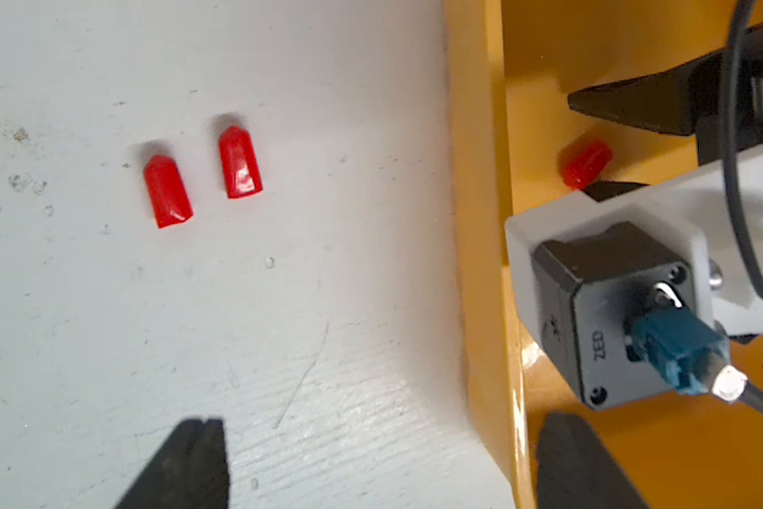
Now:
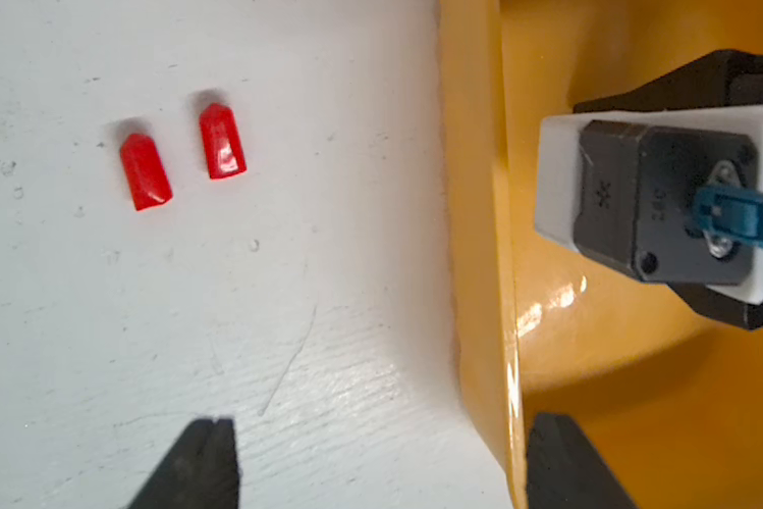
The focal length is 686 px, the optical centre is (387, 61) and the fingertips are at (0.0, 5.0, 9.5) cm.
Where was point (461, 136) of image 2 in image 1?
[466, 161]
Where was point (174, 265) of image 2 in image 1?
[193, 281]
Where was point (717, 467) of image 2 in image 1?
[721, 485]
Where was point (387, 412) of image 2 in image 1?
[397, 427]
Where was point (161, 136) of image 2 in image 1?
[182, 157]
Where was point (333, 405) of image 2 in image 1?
[345, 419]
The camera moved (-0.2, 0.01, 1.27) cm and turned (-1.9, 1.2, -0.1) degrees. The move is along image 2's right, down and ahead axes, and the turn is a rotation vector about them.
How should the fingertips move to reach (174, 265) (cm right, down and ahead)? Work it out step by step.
Match in image 1: (193, 281)
Lens distortion: small
Without the rotation = (193, 281) rotated by (1.9, -1.2, 0.1) degrees = (179, 257)
Shift in y = 257 - 265 = -8 px, too small to triangulate
Estimated depth ~ 24.1 cm
Right of the camera ~ -7.5 cm
Down from the camera ~ 6.7 cm
From the fingertips = (right, down, depth) - fingertips = (-7.5, 6.7, 24.1) - (0.0, 5.0, 9.5) = (-7.5, 1.7, 14.6) cm
Between the fingers? no
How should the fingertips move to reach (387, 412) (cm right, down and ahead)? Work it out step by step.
Match in image 1: (397, 427)
Lens distortion: small, but non-square pixels can throw off triangulation
Estimated depth ~ 26.9 cm
Right of the camera ~ 0.0 cm
Down from the camera ~ 12.9 cm
From the fingertips = (right, down, depth) - fingertips = (0.0, 12.9, 26.9) - (0.0, 5.0, 9.5) = (0.0, 7.9, 17.4) cm
Between the fingers? no
